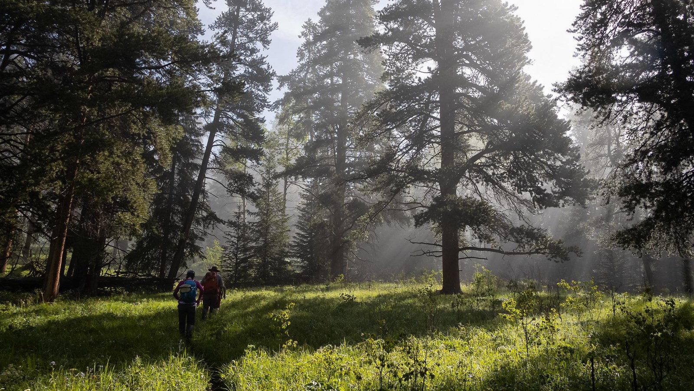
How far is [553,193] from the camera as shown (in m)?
11.8

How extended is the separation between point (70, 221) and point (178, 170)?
9.70m

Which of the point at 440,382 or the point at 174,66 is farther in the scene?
the point at 174,66

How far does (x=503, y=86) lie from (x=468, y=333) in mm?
9154

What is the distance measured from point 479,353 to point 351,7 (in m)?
24.6

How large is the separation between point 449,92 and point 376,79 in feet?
40.6

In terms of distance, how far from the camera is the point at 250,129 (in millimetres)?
20031

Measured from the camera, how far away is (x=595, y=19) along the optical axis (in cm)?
939

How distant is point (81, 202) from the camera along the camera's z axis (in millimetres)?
11359

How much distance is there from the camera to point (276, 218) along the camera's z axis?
24641 millimetres

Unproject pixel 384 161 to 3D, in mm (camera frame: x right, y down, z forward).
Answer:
(1529, -1386, 13852)

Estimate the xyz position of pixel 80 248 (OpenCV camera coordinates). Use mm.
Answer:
(-10107, 2002, 12758)

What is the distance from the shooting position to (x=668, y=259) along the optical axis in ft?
105

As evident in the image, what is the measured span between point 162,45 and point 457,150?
36.5 ft

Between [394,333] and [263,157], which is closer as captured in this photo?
[394,333]

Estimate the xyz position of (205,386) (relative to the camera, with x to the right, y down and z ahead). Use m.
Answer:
(-2.28, 3.07, 5.41)

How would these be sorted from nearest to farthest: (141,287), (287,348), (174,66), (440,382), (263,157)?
(440,382), (287,348), (174,66), (141,287), (263,157)

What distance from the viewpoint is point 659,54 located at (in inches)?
325

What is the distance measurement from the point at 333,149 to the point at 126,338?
17.4 m

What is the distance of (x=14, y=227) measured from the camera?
1006 cm

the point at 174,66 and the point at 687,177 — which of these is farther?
the point at 174,66

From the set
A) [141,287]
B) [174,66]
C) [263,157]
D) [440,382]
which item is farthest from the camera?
[263,157]

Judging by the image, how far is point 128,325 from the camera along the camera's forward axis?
8734 mm
